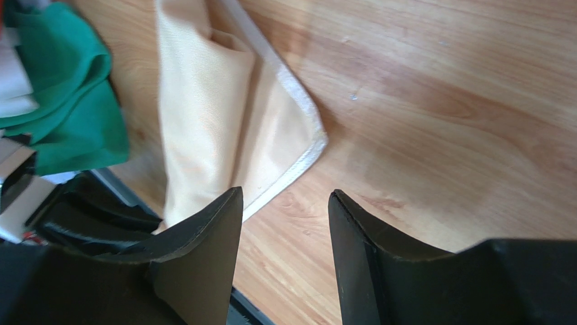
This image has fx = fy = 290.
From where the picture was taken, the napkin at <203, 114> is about 16.6 centimeters away.
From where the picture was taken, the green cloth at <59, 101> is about 28.5 centimeters away.
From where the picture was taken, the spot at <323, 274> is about 21.6 centimeters away.
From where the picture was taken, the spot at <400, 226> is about 15.9 centimeters away.
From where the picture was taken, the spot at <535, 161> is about 11.1 centimeters away.
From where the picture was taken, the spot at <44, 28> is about 29.1 centimeters away.
